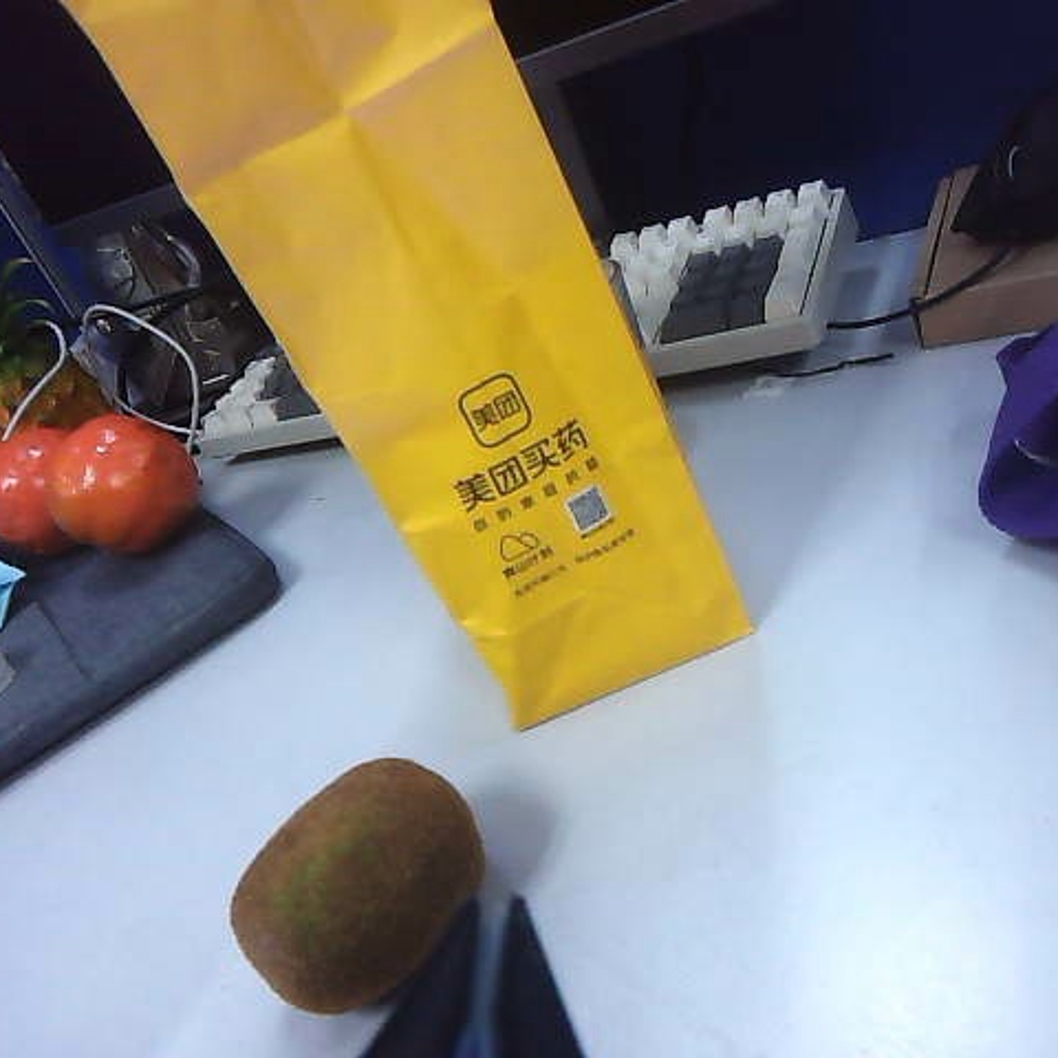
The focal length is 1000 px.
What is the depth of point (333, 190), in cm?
27.2
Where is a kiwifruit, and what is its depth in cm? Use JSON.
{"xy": [355, 882], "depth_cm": 26.5}
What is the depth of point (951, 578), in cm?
35.1
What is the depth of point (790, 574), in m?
0.386
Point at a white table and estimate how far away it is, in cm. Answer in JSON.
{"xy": [860, 774], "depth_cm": 29.3}
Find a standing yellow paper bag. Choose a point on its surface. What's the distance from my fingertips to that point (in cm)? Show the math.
Where the fingertips would meet: at (492, 916), depth ≈ 9.6 cm
Standing yellow paper bag: at (466, 353), depth ≈ 29.8 cm
Forward = object depth - fingertip depth = 29.8 - 9.6 = 20.2 cm
Right of the fingertips ≈ -2.7 cm
Down from the fingertips ≈ -8.8 cm
Total distance = √(forward² + right² + down²) = √(20.2² + (-2.7)² + (-8.8)²) = 22.2 cm
